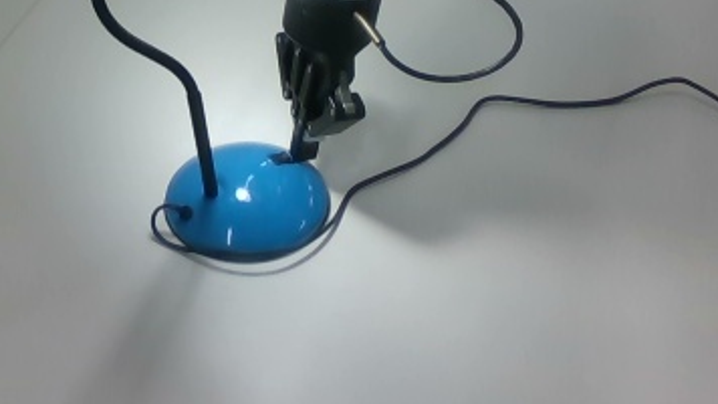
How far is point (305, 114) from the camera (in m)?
1.011
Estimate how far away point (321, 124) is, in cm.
98.2
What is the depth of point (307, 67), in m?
0.980
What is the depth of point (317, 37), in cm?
94.6
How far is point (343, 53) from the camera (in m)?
0.953
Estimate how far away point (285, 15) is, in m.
0.968
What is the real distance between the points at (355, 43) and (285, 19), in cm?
5.9
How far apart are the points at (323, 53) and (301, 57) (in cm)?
5.1
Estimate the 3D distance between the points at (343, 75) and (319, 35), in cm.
4.4
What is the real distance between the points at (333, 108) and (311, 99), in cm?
3.9
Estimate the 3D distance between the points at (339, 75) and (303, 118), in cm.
6.5
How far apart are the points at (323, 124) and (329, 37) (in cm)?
7.7
